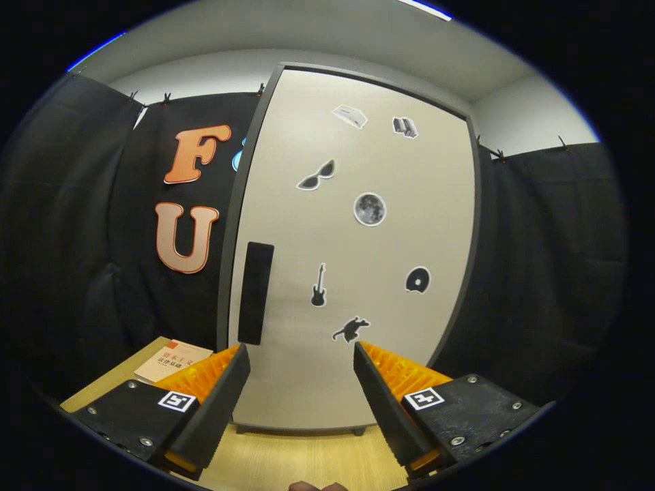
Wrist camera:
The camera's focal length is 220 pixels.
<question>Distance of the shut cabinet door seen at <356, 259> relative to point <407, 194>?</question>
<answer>11.6 centimeters</answer>
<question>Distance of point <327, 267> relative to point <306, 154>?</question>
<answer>15.7 centimeters</answer>
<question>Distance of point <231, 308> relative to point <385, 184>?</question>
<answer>25.8 centimeters</answer>
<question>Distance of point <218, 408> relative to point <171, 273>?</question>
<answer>85.4 centimeters</answer>
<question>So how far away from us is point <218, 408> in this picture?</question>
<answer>6.5 centimeters</answer>
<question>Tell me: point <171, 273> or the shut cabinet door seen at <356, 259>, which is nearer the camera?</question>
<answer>the shut cabinet door seen at <356, 259></answer>
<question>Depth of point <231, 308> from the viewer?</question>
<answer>24.6 centimeters</answer>
